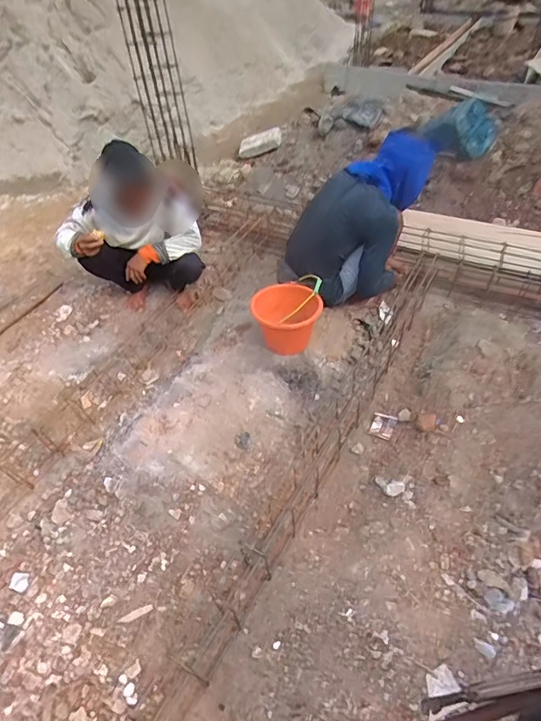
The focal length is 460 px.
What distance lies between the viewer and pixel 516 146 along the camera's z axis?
230.2 centimetres

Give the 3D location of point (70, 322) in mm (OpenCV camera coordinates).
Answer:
(-907, -171, 2095)

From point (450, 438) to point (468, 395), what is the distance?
19.7cm

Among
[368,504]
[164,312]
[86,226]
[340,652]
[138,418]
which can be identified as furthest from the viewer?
[164,312]

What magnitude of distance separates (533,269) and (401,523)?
1.343 m

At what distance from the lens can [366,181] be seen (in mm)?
1726

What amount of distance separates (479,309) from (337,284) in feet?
2.221

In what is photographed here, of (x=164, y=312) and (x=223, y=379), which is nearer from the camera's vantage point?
(x=223, y=379)

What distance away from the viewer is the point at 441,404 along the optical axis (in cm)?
170.0

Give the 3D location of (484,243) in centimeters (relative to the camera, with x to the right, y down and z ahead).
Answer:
(99.9, -54.3, 215.4)

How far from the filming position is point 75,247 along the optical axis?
1757 mm

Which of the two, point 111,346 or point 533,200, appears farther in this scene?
point 533,200

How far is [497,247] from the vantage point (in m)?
2.119

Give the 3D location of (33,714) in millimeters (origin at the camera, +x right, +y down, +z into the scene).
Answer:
(-587, 878, 1147)

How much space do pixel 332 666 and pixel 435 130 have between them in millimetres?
2362

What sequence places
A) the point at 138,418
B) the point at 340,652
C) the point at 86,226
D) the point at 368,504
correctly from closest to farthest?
1. the point at 340,652
2. the point at 368,504
3. the point at 138,418
4. the point at 86,226

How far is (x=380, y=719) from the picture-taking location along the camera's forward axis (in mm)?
1064

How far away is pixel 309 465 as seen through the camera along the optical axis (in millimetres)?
1610

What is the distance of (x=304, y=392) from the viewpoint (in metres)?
1.731

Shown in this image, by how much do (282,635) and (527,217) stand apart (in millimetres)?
2123

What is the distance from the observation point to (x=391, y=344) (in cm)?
195.5

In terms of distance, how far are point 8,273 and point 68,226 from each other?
0.720m

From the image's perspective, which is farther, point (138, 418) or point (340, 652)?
point (138, 418)
